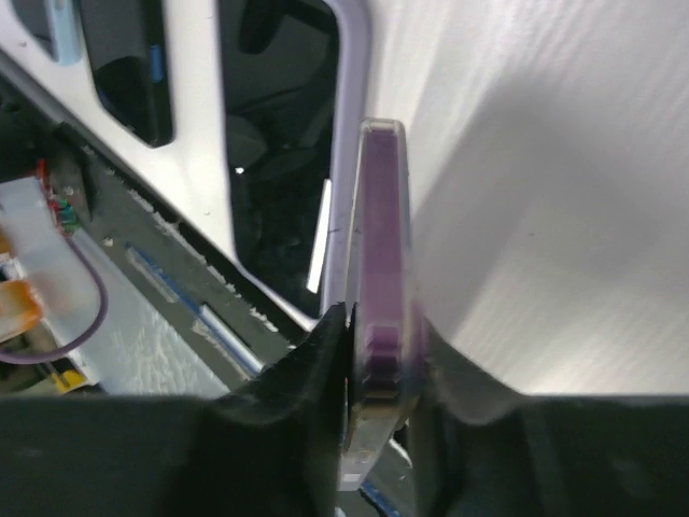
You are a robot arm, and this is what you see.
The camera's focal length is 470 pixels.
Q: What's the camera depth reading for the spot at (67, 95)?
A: ~37.4 cm
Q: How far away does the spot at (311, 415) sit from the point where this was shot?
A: ~7.9 cm
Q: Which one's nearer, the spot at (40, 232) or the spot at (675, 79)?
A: The spot at (675, 79)
